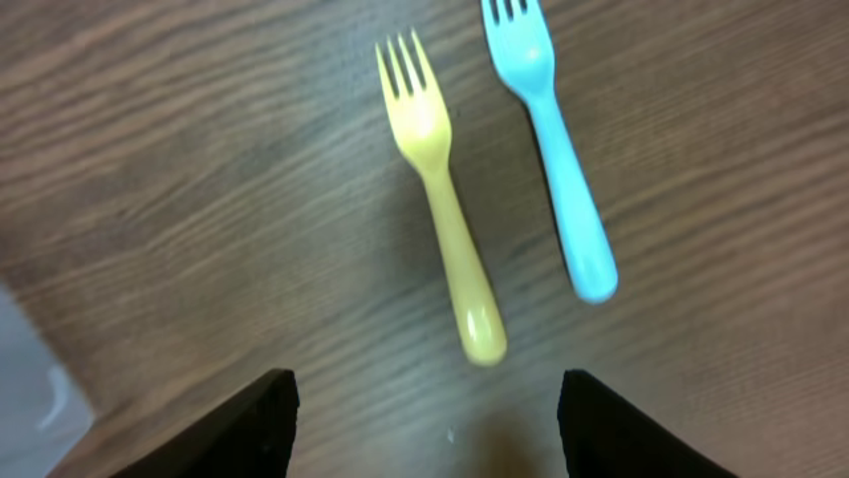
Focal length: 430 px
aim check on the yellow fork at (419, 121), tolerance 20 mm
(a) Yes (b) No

(b) No

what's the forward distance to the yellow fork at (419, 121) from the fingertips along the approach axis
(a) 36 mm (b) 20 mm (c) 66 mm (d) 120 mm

(d) 120 mm

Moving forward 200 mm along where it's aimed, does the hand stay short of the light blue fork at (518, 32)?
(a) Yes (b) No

(b) No

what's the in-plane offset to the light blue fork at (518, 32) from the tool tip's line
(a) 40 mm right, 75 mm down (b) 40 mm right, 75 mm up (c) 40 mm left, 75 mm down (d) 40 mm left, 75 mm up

(b) 40 mm right, 75 mm up

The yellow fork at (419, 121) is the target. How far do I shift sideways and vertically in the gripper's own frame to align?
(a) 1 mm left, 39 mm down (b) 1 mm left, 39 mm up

(b) 1 mm left, 39 mm up

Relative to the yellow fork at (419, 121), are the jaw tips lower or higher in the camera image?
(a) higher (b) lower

(b) lower

